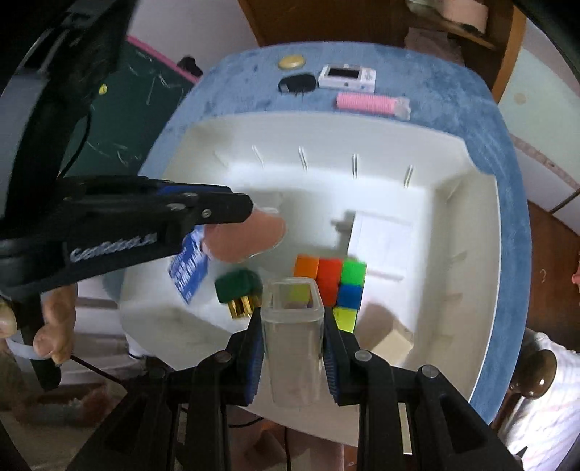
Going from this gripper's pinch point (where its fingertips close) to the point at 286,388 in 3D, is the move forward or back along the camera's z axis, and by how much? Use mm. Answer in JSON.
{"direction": "back", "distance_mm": 18}

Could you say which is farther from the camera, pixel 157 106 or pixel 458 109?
pixel 157 106

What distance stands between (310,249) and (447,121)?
0.910ft

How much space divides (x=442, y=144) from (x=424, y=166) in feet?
0.125

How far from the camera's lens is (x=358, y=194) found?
8.96 inches

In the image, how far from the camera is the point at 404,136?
0.504 feet

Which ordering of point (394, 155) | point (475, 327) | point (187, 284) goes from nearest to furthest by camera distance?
point (475, 327) < point (394, 155) < point (187, 284)

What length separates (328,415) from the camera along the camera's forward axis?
5.32 inches

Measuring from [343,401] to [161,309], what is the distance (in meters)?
0.239

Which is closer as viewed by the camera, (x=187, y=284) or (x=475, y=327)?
(x=475, y=327)

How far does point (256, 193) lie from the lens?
258 millimetres

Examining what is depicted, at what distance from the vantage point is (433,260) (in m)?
0.193

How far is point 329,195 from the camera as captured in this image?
23.6cm

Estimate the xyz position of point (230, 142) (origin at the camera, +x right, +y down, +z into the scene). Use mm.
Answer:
(-75, -135, 234)

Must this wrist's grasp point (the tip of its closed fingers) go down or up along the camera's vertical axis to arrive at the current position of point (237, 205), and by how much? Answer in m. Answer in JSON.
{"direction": "up", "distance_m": 0.066}

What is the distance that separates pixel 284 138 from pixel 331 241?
0.386ft

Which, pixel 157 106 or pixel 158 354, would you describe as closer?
pixel 158 354

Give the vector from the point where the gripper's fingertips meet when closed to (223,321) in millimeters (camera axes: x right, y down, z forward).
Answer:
(-78, 36, 103)

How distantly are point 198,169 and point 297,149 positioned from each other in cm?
12.2

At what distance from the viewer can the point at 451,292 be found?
16.8 centimetres

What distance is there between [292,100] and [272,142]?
5.63 inches

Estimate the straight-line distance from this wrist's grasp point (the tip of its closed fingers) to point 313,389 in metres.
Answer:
0.045

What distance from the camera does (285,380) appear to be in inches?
4.29

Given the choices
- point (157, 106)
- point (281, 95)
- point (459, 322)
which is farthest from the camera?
point (157, 106)

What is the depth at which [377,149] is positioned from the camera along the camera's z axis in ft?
0.600

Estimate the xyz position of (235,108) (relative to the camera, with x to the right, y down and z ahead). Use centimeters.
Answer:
(-10.0, -25.5, 31.7)

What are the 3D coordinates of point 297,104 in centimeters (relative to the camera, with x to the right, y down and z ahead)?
(0.5, -23.0, 28.5)
